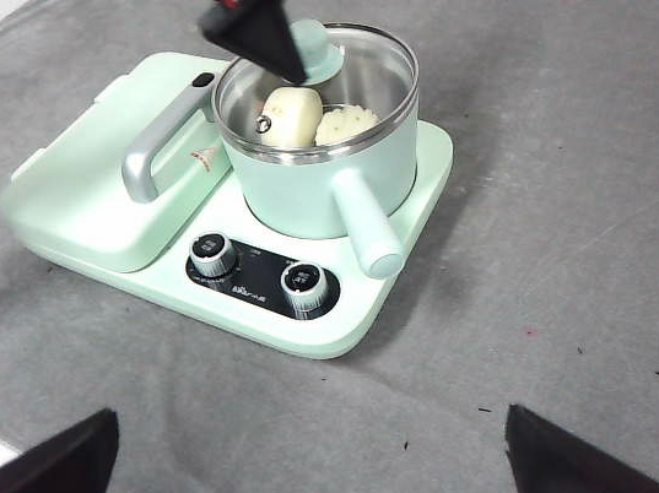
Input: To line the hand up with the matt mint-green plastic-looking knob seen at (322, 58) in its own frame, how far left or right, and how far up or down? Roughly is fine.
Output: right by 1 centimeter and up by 8 centimeters
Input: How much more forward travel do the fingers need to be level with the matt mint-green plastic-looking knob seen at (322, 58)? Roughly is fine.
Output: 32 centimeters
